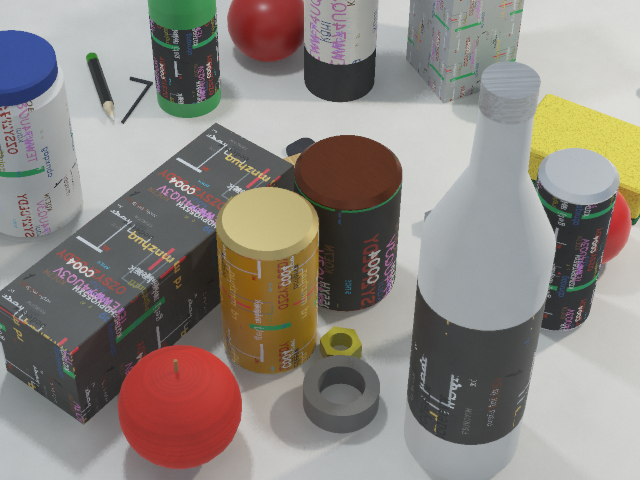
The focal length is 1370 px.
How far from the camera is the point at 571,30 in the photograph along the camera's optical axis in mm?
1216

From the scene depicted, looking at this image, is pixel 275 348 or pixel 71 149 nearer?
pixel 275 348

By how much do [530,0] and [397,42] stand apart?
0.457 feet

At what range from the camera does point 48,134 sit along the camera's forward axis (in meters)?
0.96

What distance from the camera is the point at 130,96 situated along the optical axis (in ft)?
3.76

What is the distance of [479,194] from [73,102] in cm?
51.0

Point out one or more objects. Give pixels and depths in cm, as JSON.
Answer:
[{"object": "bottle", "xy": [481, 293], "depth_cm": 75.3}, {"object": "hex key", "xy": [139, 98], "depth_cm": 114.0}]

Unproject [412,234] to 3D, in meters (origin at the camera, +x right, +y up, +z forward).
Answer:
(0.070, 0.004, 1.037)

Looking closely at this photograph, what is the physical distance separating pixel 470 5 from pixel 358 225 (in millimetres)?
258

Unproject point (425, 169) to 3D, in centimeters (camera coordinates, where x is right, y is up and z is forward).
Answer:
(8.4, 5.6, 108.7)

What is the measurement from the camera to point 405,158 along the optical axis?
1096mm

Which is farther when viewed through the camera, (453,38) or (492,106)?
(453,38)

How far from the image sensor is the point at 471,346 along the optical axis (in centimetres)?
78.6

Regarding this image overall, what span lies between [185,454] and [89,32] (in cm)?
49.3

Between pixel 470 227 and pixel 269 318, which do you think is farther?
pixel 269 318

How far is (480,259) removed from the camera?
2.438 ft

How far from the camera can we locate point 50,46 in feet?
3.15

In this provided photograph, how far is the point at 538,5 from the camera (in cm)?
124.1
